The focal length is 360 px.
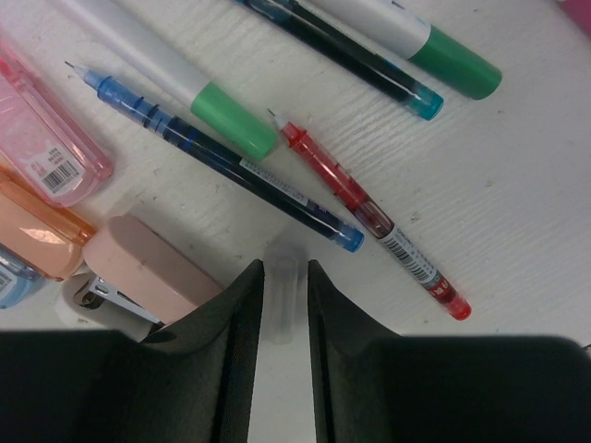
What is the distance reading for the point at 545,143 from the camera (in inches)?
5.46

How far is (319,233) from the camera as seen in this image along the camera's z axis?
14.4 centimetres

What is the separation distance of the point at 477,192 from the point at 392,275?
4.9cm

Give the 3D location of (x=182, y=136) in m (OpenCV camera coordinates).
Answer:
(-0.042, -0.031, 0.126)

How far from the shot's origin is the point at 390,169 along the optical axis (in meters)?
0.14

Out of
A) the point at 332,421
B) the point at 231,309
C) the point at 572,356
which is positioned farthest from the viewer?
the point at 231,309

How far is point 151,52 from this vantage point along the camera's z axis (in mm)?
116

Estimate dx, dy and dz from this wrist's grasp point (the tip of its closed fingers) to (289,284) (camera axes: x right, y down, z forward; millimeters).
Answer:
(3, 2, 10)

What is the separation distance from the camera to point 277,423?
0.19 metres

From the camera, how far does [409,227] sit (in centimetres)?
15.1

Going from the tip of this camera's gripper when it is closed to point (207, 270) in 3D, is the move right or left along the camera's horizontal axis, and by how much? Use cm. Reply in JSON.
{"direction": "left", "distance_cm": 3.2}

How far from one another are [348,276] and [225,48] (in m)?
0.10

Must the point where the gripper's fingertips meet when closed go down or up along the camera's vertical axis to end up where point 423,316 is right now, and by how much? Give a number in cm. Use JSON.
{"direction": "down", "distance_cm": 1.9}

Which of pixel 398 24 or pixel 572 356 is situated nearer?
pixel 572 356

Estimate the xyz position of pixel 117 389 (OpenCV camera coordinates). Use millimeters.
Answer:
(-21, 19, 41)

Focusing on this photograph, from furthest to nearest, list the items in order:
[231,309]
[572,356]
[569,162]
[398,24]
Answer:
[569,162] > [398,24] > [231,309] > [572,356]

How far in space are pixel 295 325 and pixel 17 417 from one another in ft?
0.47

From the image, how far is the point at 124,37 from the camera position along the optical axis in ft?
0.37

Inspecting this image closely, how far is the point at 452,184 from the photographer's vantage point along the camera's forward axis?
0.472 ft

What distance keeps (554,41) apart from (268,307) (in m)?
0.15

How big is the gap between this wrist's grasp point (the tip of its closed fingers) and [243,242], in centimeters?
2.3

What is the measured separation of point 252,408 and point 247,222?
0.348 ft

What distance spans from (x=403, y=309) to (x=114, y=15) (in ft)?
0.52

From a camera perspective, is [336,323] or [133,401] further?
[336,323]

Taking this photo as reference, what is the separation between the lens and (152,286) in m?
0.13

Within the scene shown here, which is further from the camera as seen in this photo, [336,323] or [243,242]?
[243,242]

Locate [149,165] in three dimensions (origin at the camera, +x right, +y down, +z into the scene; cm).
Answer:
(-5.8, -2.2, 13.7)
